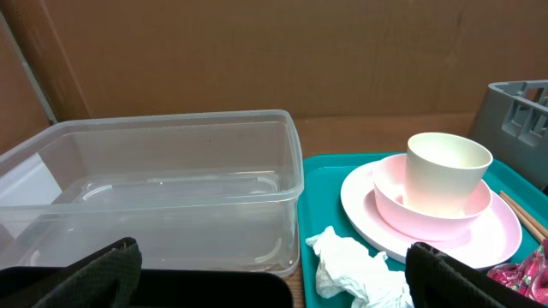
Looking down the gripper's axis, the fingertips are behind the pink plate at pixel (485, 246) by 13.6 cm.
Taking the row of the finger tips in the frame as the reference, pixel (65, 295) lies below it.
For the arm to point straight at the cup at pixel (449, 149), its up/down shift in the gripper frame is 5.3 cm down.
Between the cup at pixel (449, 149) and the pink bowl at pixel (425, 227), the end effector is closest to the pink bowl.
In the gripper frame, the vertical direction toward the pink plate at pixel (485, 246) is down.
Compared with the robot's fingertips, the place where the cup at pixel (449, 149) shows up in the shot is higher.
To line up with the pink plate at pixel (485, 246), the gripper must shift right.
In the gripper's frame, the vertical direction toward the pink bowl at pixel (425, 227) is down.
